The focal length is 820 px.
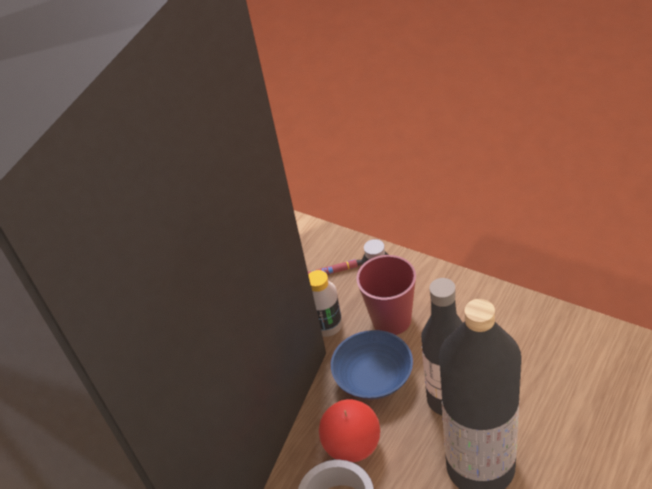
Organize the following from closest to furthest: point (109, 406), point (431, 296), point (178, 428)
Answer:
1. point (109, 406)
2. point (178, 428)
3. point (431, 296)

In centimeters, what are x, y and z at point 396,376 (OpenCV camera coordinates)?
(9.9, 18.7, 115.2)

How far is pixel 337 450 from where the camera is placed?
1033mm

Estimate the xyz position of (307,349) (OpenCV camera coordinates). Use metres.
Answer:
(-0.025, 0.145, 1.128)

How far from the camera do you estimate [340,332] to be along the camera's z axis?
1229 millimetres

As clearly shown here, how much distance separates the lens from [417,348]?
1189 millimetres

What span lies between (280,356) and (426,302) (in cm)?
29.9

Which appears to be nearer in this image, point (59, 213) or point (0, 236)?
point (0, 236)

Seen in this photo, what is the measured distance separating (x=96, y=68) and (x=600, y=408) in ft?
2.592

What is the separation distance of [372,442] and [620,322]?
41.2 centimetres

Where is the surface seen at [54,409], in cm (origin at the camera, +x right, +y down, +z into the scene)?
(-24.2, 14.7, 72.9)

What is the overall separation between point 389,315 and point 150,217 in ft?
1.754

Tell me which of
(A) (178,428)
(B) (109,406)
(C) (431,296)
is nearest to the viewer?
(B) (109,406)

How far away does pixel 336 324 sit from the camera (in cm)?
121.7

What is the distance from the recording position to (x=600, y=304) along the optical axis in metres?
2.178

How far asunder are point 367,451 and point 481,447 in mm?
165

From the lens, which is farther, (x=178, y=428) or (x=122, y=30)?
(x=178, y=428)

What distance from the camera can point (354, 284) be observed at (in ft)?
4.237

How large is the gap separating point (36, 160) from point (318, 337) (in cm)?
65.4

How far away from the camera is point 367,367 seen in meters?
1.172

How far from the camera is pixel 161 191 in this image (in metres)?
0.717

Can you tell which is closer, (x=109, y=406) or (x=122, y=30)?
(x=122, y=30)

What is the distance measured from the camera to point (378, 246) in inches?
47.74
